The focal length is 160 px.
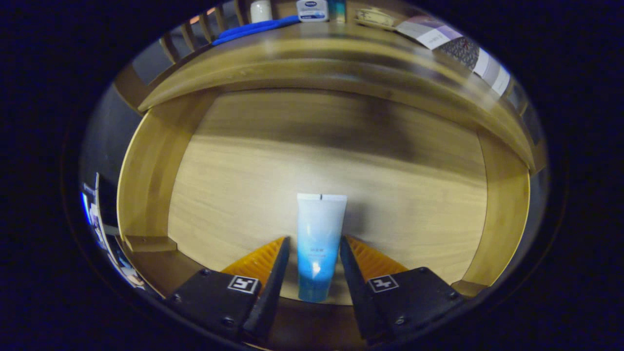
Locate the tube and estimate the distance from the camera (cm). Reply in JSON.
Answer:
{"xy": [318, 243], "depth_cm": 11.7}

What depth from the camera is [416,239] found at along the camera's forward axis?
0.451 feet

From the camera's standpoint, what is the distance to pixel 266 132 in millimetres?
182

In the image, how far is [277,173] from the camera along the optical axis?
16.7 cm

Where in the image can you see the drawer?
[151, 165]

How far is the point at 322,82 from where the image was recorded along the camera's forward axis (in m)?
0.17

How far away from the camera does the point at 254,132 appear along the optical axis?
18.3 cm

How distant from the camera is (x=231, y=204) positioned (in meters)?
0.16

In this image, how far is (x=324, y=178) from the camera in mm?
163

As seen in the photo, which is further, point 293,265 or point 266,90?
point 266,90

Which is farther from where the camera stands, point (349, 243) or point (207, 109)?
point (207, 109)

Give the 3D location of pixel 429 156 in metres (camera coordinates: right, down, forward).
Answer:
(0.147, -0.031, 0.163)

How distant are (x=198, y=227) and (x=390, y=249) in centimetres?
22.8

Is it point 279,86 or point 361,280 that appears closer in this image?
point 361,280

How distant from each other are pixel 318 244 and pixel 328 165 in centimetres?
9.3

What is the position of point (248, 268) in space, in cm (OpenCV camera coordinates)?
(-4.8, 7.4, 8.5)

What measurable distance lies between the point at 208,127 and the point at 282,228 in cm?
20.5

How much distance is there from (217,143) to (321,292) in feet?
0.79

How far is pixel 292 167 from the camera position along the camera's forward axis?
16.8 cm
